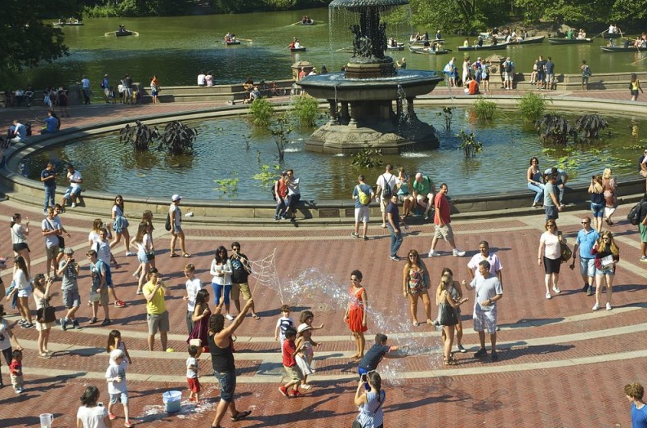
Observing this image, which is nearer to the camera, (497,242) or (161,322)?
(161,322)

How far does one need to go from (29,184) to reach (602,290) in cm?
1665

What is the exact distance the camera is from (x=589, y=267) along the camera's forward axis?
17970 millimetres

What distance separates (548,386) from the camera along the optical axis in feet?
47.4

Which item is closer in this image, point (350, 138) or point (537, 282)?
point (537, 282)

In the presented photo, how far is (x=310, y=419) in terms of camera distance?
1382 cm

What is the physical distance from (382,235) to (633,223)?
17.9ft

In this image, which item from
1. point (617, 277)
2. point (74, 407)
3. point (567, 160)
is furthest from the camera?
point (567, 160)

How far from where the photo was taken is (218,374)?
13.7 meters

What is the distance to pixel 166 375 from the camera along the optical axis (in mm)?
15736

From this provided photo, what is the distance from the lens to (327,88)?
3221cm

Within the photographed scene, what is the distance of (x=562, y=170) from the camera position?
28326 millimetres

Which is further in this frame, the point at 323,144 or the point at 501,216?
the point at 323,144

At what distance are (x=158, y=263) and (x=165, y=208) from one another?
3581 millimetres

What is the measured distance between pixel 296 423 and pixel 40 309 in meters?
5.07

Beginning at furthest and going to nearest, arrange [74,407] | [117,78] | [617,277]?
[117,78], [617,277], [74,407]

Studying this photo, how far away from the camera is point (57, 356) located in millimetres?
16742

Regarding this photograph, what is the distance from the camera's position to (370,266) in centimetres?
2058

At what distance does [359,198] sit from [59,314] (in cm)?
690

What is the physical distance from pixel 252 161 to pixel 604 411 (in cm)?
1986

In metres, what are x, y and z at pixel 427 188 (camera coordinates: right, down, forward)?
(2.34, -0.58, 23.42)

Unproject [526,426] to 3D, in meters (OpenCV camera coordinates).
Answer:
(2.56, 2.69, 13.21)

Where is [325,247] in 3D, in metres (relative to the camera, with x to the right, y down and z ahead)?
(0.04, 0.72, 22.13)
